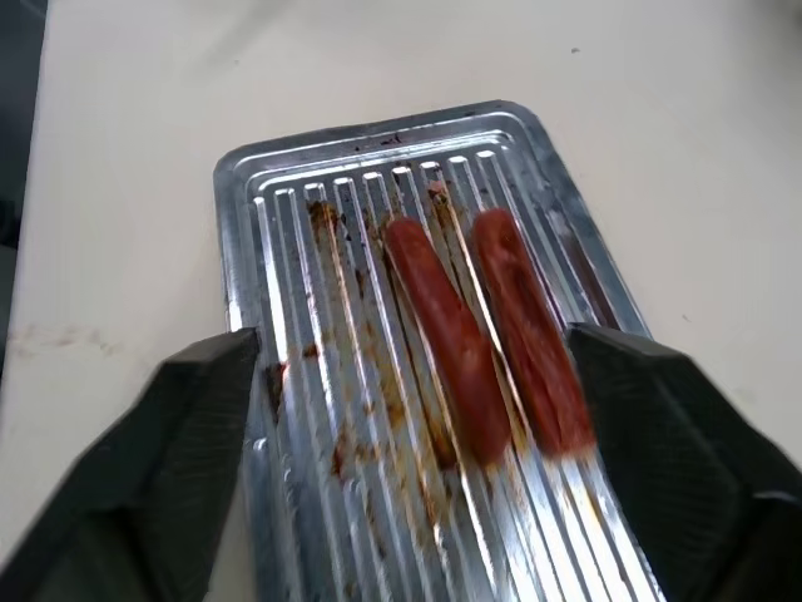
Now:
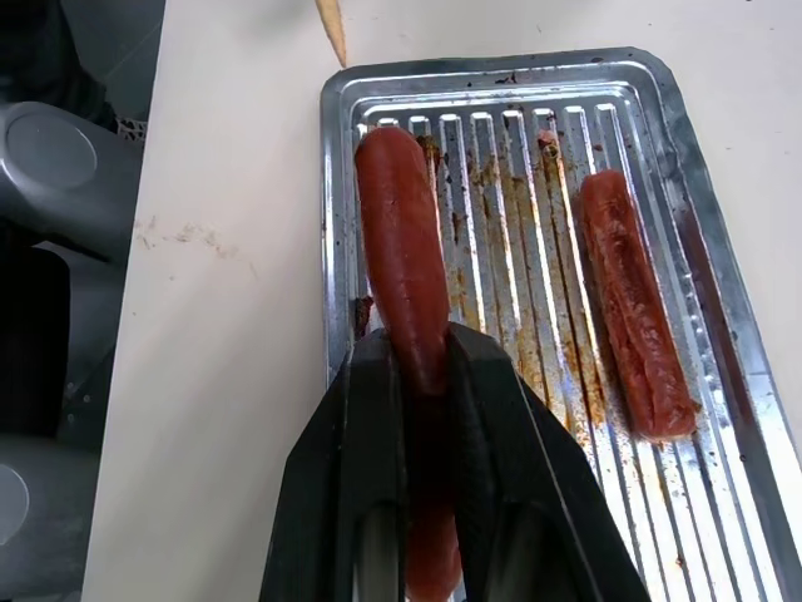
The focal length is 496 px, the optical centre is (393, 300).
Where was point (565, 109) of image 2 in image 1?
[449, 160]
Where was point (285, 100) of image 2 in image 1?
[183, 185]
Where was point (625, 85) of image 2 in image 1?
[500, 133]
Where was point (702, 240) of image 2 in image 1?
[588, 260]
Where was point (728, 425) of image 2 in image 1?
hidden
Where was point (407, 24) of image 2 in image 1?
[296, 102]
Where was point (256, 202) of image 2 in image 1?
[160, 285]
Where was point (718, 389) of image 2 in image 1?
hidden
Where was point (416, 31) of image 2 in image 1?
[305, 108]
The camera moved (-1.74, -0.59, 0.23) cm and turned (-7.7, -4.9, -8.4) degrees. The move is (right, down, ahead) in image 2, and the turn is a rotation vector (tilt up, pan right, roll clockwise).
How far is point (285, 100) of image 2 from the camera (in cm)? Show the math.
Match in image 1: (183, 185)
Lens distortion: small
Corrected for the turn = (183, 185) rotated by (7.7, 4.9, 8.4) degrees = (247, 90)
Shift in x = 247 - 285 = -38 px
Pixels from centre = 247 - 393 = -146 px
Depth = (focal length * move right - pixels from centre * move ahead) / shift = (496 * (-1.74) - (-146) * 0.23) / (-38) = (-863.04 - (-33.58)) / (-38) = -829.46 / (-38) = 21.8 cm
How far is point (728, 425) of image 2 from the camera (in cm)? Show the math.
Match in image 1: hidden, so can't triangulate
Depth by eye ≈ 16.1 cm
